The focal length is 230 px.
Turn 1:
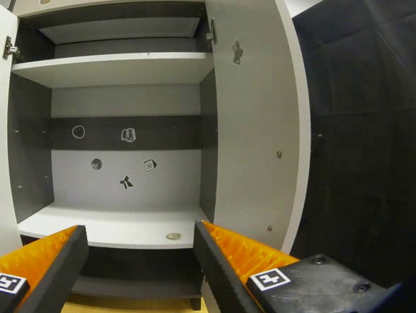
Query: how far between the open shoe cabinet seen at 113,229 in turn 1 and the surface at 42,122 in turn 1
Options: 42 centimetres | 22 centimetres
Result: 42 centimetres
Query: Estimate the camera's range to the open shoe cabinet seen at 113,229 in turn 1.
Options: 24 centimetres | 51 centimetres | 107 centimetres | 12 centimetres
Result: 51 centimetres
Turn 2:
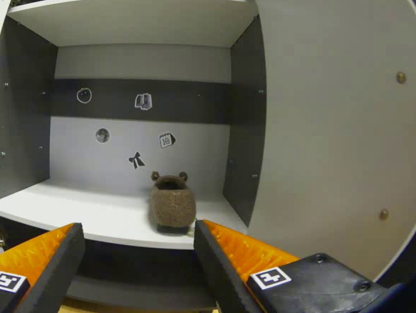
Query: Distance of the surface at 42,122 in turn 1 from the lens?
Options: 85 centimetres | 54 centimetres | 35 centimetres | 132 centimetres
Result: 54 centimetres
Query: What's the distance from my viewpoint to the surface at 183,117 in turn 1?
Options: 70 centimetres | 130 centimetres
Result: 70 centimetres
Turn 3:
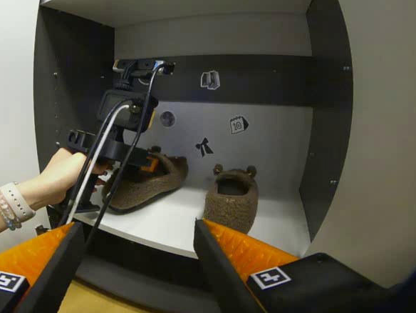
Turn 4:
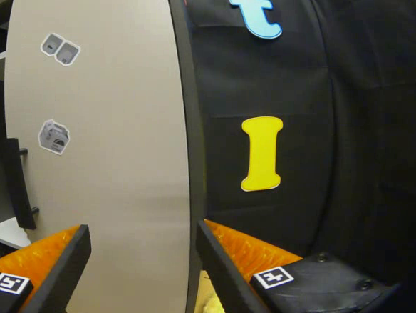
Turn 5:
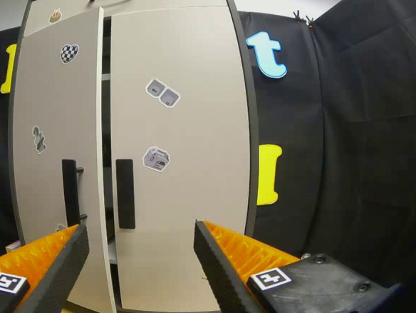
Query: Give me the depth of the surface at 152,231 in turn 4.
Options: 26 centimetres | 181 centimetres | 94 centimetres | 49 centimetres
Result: 26 centimetres
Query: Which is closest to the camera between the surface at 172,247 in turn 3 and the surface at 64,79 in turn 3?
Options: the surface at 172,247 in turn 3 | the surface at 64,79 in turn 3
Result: the surface at 172,247 in turn 3
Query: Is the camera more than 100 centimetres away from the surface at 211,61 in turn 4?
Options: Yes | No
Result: No
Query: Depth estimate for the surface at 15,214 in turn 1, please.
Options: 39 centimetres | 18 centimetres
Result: 39 centimetres
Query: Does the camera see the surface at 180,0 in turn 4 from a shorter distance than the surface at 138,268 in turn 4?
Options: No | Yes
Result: Yes
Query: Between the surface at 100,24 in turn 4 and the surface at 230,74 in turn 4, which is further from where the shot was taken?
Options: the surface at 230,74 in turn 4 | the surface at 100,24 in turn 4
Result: the surface at 230,74 in turn 4
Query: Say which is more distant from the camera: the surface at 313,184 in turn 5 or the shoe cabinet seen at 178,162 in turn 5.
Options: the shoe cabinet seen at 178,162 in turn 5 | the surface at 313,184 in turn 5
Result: the surface at 313,184 in turn 5
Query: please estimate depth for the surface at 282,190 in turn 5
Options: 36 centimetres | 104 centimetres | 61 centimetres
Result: 104 centimetres
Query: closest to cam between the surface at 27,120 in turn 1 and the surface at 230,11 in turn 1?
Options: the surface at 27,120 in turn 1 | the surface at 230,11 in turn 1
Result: the surface at 230,11 in turn 1
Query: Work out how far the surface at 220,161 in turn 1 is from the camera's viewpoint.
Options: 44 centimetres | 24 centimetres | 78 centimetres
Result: 44 centimetres
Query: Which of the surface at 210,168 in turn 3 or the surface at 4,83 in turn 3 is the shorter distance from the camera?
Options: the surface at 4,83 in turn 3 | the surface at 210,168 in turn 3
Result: the surface at 4,83 in turn 3
